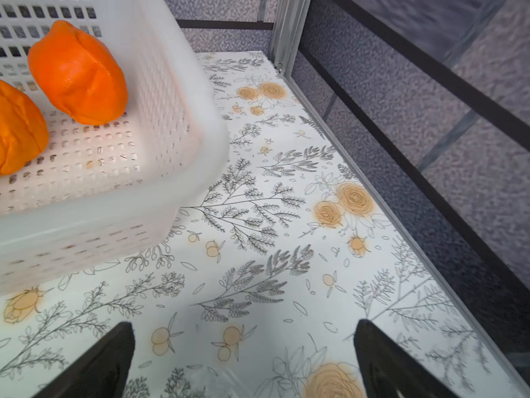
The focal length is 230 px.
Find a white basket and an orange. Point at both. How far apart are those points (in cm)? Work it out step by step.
White basket: pixel (95, 184), depth ≈ 20.2 cm
Orange: pixel (77, 73), depth ≈ 19.1 cm
Gap across the image ≈ 8.7 cm
Depth gap = 20.2 - 19.1 = 1.1 cm
Distance = √(gap across the image² + depth gap²) = √(8.7² + 1.1²) = 8.8 cm
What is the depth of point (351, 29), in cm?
30.8
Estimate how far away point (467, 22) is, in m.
0.20
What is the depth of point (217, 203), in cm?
21.4
